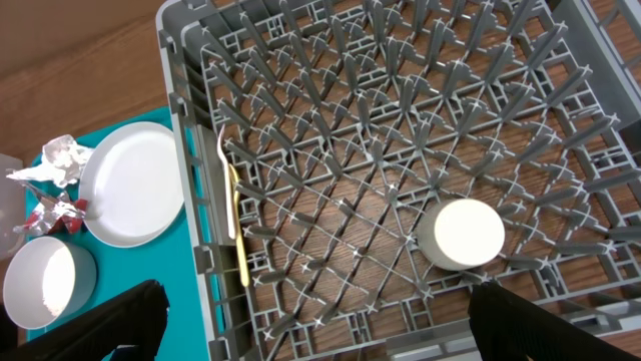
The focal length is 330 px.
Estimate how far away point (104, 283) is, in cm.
46.7
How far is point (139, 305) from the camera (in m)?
0.082
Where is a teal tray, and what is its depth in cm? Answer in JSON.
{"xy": [158, 261], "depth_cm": 45.7}
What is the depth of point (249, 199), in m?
0.429
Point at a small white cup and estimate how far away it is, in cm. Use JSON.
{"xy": [459, 232], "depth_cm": 27.8}
